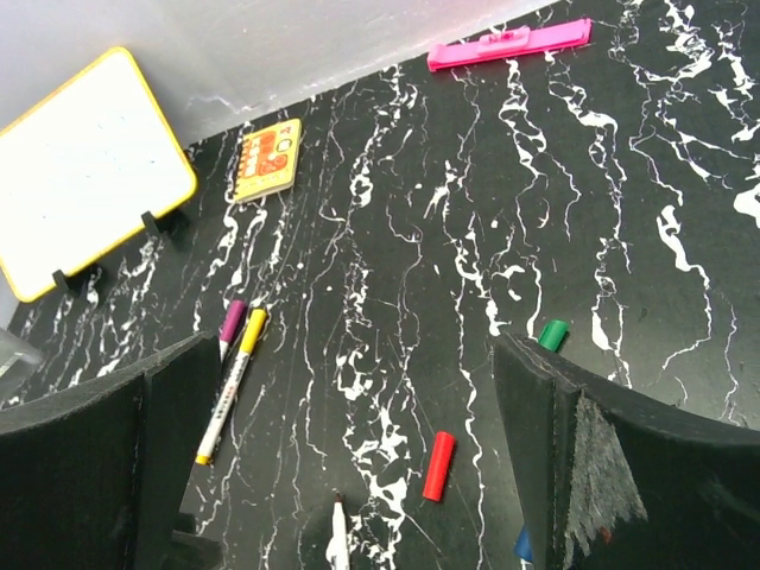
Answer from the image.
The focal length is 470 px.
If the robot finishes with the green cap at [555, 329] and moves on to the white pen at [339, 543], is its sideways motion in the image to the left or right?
left

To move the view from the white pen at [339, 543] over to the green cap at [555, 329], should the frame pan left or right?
right

